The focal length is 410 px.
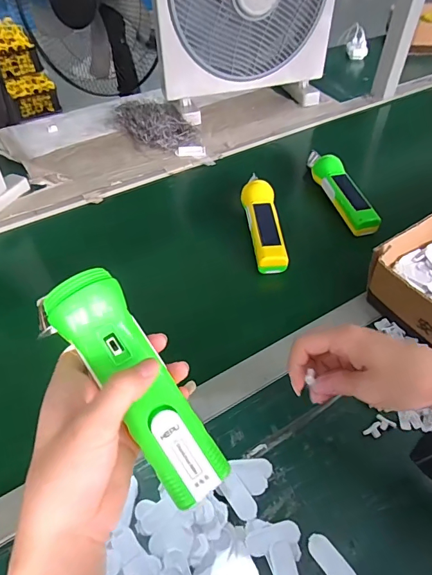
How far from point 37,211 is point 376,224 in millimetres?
545

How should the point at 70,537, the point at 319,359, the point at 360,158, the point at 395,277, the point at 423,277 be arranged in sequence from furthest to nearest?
the point at 360,158
the point at 423,277
the point at 395,277
the point at 319,359
the point at 70,537

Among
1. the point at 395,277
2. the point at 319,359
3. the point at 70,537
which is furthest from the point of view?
the point at 395,277

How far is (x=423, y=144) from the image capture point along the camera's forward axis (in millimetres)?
1024

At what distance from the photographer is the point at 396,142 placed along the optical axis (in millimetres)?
1068

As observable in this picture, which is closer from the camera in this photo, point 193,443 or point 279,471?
point 193,443

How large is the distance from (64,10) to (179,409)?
101.1cm

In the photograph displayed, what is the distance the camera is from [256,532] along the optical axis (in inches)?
14.23

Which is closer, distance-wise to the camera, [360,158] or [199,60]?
[199,60]

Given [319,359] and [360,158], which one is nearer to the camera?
[319,359]

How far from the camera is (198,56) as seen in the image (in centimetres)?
81.8

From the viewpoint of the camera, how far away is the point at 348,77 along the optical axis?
1.185m

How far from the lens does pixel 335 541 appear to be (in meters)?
0.363

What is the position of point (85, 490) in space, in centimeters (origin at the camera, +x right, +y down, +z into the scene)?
(-6.8, 10.7, 21.4)

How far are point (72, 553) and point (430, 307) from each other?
0.404m

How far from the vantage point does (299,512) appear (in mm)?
377

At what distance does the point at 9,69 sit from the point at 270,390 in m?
2.615

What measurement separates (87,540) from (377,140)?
1067 millimetres

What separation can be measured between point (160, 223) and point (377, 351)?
3.155 feet

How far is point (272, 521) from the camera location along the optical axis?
37.1 cm

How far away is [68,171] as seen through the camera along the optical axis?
0.768 m

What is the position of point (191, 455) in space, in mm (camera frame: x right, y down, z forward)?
(-15, 107, 259)

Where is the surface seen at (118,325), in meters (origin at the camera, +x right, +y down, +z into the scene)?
(-0.065, 0.025, 0.272)
